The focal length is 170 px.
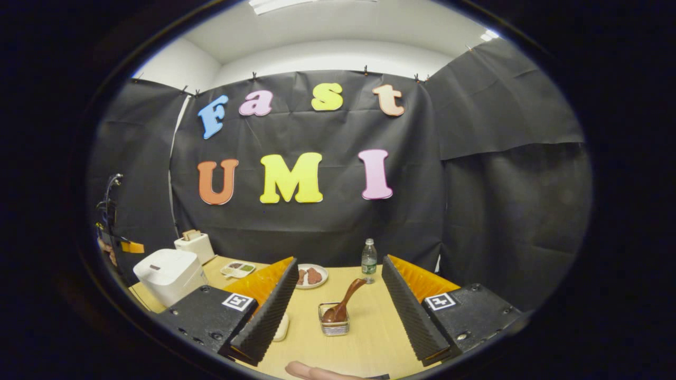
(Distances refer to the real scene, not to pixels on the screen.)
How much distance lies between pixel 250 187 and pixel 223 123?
0.543m

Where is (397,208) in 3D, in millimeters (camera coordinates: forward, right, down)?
(934, 338, 95)

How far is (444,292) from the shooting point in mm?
72

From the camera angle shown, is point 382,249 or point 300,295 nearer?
point 300,295

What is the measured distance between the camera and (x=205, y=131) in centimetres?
80.5

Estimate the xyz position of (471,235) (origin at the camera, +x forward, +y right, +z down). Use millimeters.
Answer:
(673, 701, 249)

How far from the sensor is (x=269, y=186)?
2.899 feet

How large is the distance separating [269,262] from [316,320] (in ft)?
1.917

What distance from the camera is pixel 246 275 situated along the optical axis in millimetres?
604

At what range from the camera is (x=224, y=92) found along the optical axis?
0.794 metres

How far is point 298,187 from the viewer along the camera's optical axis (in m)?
0.902

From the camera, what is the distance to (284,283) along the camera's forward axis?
0.102 metres

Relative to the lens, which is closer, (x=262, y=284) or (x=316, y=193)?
(x=262, y=284)

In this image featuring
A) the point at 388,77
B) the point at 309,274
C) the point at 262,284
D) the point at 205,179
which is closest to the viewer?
the point at 262,284

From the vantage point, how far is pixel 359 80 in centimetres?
91.8

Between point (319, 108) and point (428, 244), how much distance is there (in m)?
1.159

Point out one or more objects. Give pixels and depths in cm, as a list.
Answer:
- wooden spoon (335, 314): 33.3 cm

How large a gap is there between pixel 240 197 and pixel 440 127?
1.335m
